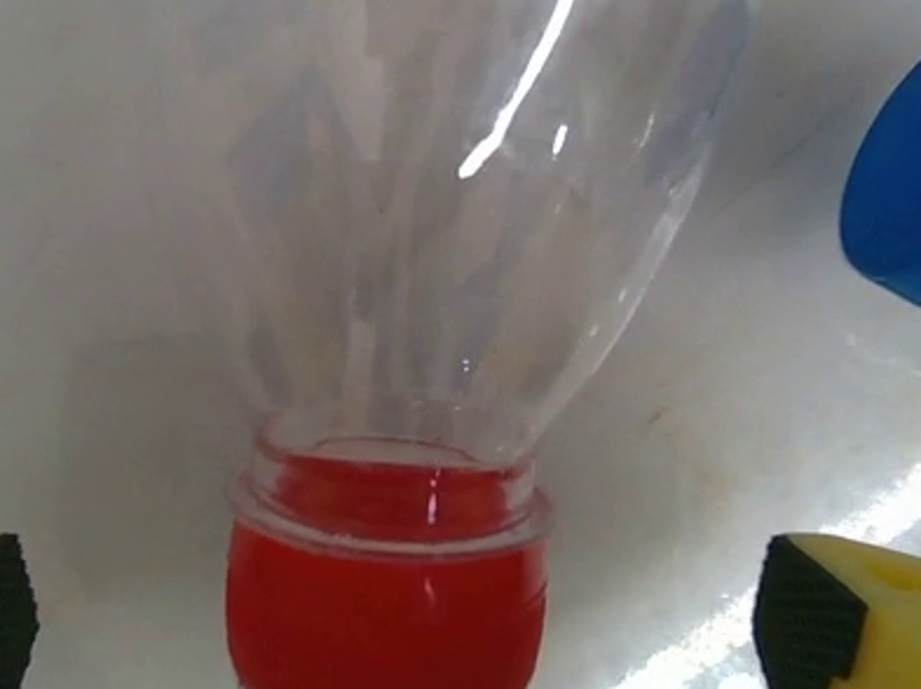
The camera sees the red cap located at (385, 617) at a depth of 8.0 cm.
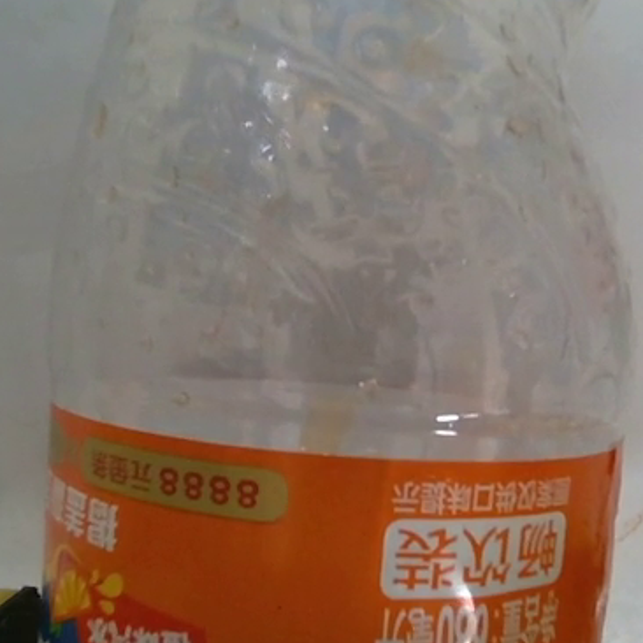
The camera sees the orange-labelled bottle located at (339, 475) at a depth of 5.9 cm.
